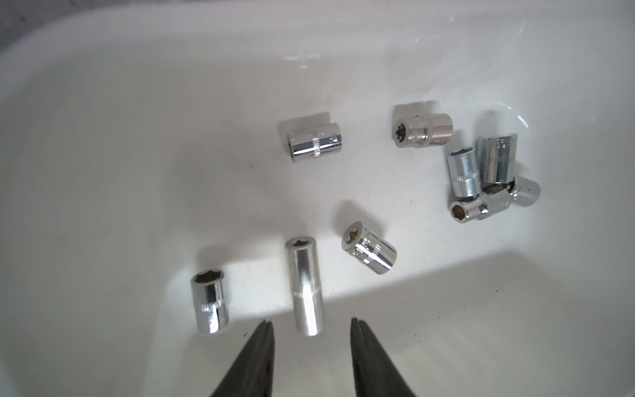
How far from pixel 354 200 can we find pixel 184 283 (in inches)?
3.81

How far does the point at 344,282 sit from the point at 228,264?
0.066 meters

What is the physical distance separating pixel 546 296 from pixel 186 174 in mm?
214

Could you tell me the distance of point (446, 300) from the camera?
149 millimetres

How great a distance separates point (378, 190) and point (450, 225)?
0.178ft

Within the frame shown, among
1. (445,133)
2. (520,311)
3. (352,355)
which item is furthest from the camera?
(520,311)

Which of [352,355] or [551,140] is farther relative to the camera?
[551,140]

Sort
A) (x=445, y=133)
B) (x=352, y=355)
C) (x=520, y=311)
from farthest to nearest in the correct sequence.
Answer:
(x=520, y=311), (x=445, y=133), (x=352, y=355)

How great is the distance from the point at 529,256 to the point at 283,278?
0.159 meters

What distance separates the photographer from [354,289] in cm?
13.4

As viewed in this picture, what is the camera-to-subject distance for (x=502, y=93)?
0.121 meters

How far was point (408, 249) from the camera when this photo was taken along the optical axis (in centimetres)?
13.6

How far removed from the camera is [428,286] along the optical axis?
0.144 m

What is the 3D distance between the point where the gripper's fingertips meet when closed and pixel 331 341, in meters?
0.051

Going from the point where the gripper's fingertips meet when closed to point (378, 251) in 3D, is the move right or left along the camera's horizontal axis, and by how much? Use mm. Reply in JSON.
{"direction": "right", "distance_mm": 33}

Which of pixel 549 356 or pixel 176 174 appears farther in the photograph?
pixel 549 356

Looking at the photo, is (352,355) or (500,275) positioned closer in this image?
(352,355)

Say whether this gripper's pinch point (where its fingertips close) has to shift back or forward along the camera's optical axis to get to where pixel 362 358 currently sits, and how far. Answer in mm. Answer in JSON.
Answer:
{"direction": "back", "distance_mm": 22}

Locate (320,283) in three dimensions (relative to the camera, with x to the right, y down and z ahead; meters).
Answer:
(0.004, 0.041, 0.126)

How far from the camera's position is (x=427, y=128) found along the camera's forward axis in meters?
0.110

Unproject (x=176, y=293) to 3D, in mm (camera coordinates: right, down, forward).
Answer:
(-71, 42, 115)

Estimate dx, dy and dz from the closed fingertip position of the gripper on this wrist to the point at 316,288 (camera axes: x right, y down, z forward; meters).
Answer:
(0.001, -0.009, 0.025)

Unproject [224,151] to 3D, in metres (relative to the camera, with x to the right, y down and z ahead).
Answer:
(-0.042, -0.024, 0.104)

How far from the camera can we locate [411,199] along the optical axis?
130mm

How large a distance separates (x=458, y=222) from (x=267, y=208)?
0.118 metres

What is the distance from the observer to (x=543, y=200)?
13.2cm

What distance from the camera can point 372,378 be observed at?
6.4cm
